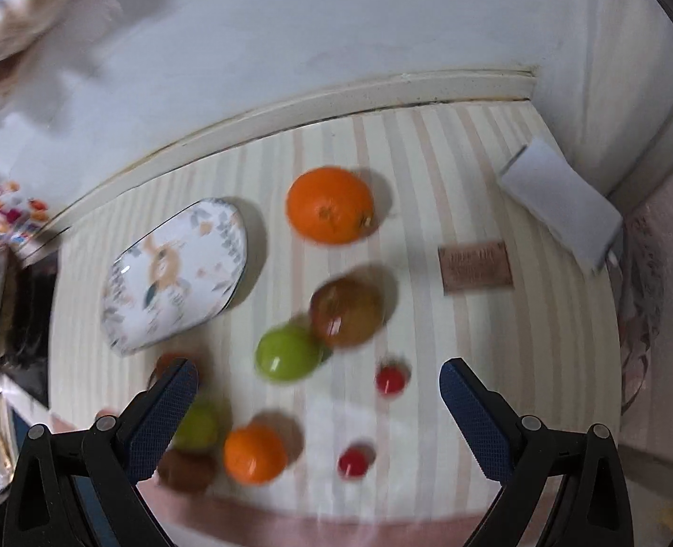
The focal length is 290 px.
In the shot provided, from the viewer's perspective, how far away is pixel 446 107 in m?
0.317

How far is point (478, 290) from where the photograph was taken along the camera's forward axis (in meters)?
0.252

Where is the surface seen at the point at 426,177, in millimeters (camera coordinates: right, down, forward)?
(99, -104, 297)

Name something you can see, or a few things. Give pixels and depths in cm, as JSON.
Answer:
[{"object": "white box", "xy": [560, 203], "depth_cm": 23.7}, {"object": "red-brown apple", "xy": [346, 310], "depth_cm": 22.2}, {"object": "brown card", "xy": [474, 268], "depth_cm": 25.9}]

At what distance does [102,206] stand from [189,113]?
32.5cm

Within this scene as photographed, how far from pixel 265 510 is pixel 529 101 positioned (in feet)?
2.002

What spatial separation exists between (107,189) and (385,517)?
66.0 centimetres

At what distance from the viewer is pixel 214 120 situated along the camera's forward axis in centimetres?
34.4

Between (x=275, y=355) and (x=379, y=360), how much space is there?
0.093 m

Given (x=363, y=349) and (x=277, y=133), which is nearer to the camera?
(x=363, y=349)

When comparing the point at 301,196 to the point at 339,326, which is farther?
the point at 301,196

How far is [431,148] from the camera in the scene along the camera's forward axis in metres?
0.306

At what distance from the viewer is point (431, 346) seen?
249mm

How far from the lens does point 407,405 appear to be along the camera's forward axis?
0.239 m

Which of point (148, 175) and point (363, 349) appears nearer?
point (363, 349)

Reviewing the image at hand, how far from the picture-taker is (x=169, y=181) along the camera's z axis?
404 millimetres

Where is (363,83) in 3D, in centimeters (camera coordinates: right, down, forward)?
(3.6, -23.4, 30.6)

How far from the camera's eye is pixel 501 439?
0.209 ft
